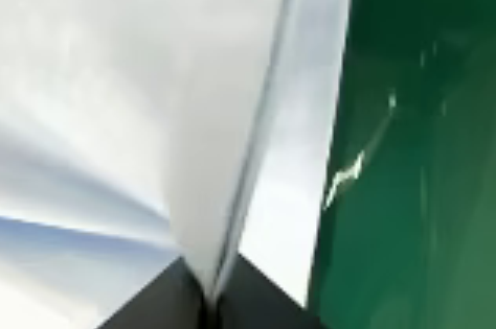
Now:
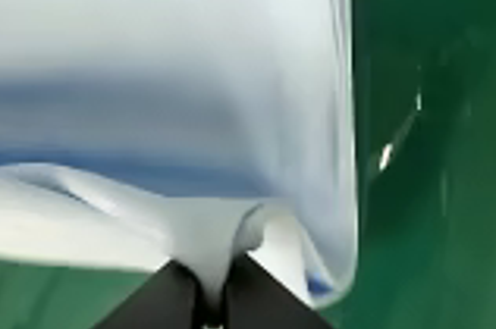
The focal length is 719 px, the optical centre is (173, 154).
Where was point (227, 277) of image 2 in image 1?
on the gripper
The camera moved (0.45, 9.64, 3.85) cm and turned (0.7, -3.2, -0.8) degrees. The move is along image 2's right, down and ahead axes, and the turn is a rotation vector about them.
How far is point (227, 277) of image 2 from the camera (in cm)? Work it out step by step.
Same point in image 1: it moves with the camera, so can't triangulate
Estimated depth ≈ 14.4 cm
